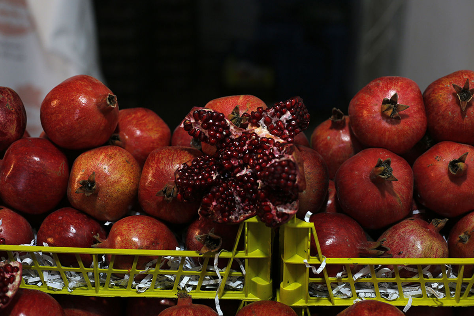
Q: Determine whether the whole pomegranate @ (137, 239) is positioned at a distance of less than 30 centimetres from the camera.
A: no
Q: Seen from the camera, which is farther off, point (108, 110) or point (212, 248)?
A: point (108, 110)
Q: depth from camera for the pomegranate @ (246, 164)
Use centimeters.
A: 64.3
